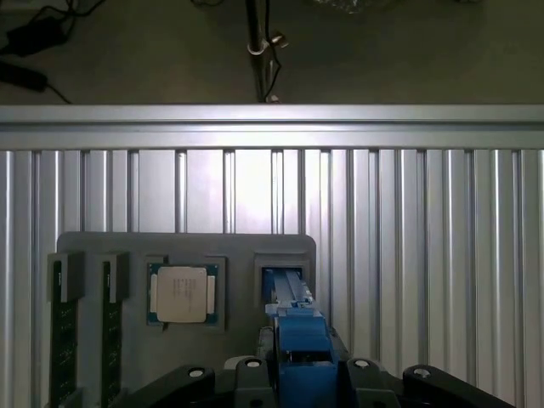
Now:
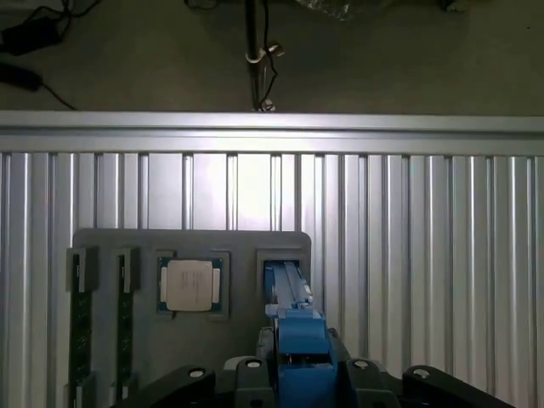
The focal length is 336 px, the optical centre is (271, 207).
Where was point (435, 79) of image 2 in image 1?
[448, 73]
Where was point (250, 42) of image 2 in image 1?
[252, 33]
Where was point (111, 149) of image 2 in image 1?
[98, 145]
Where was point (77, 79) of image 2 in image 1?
[82, 79]
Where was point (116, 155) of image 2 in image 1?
[103, 152]
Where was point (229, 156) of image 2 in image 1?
[225, 153]
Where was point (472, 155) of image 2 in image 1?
[496, 149]
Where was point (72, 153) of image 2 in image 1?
[57, 150]
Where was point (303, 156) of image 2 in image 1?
[307, 152]
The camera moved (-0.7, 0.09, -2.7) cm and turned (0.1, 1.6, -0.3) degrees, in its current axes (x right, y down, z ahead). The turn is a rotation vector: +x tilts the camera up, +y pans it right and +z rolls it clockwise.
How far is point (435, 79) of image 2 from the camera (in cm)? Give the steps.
Same point in image 1: (448, 73)
Lens distortion: small
Corrected for the turn = (448, 73) rotated by (-0.1, -1.6, 0.3) degrees = (437, 76)
Shift in y = 76 − 79 = -3 px, too small to triangulate
Depth ≈ 115.9 cm
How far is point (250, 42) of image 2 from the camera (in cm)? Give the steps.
Same point in image 1: (252, 33)
Lens distortion: small
Corrected for the turn = (252, 33) rotated by (-0.1, -1.6, 0.3) degrees = (244, 33)
Shift in y = 33 − 42 = -9 px, too small to triangulate
Depth ≈ 43.1 cm
